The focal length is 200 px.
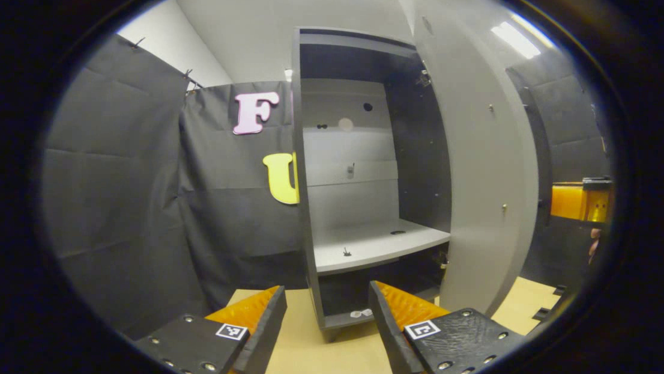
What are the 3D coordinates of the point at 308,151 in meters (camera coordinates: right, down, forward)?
(-0.077, -0.136, 0.629)

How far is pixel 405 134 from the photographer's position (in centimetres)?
62.0

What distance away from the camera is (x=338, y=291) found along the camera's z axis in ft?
1.773

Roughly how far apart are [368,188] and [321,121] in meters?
0.317

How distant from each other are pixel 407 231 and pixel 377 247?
0.487 ft

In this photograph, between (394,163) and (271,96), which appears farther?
(271,96)

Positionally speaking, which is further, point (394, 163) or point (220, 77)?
point (220, 77)

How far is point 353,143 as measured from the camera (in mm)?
665

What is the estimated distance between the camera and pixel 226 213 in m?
0.858

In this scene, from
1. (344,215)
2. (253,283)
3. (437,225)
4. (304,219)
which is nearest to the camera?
(304,219)

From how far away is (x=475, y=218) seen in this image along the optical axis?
0.344 metres

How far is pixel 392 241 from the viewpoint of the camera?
1.522ft

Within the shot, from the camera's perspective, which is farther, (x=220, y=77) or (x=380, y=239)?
(x=220, y=77)

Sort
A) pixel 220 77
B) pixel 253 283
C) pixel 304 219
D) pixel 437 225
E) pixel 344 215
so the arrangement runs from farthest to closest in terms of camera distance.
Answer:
pixel 220 77, pixel 253 283, pixel 344 215, pixel 437 225, pixel 304 219

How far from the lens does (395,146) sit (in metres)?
0.700

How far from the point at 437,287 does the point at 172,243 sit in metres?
1.132

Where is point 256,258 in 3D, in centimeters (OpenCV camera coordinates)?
(-39.0, 43.0, 88.7)

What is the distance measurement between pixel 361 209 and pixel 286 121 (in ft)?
2.345

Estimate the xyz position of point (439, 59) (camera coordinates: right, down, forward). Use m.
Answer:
(0.301, -0.387, 0.347)

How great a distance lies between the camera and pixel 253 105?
1004 mm

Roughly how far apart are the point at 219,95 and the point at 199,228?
36.11 inches

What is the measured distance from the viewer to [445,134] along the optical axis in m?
0.428

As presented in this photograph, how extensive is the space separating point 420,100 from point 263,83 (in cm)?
104.0
